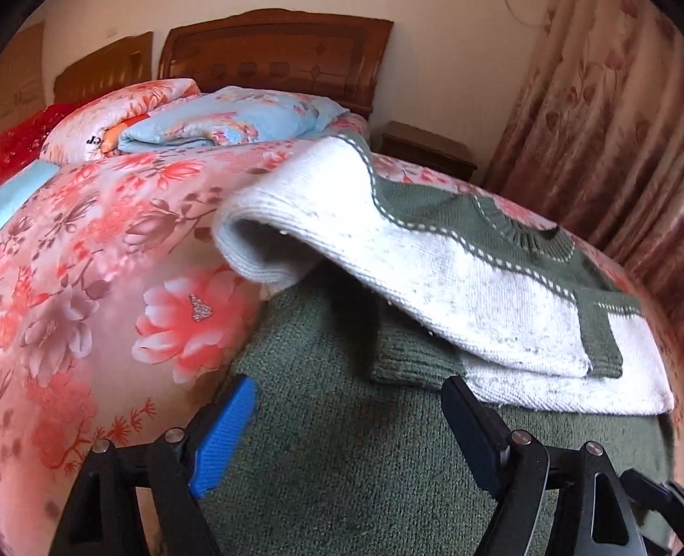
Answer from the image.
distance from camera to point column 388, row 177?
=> About 0.31 metres.
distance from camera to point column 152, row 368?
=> About 0.12 metres.
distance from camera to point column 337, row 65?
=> About 1.17 metres.
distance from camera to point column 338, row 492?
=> About 0.09 metres.
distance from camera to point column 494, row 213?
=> About 0.27 metres.
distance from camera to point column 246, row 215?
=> About 0.11 metres.
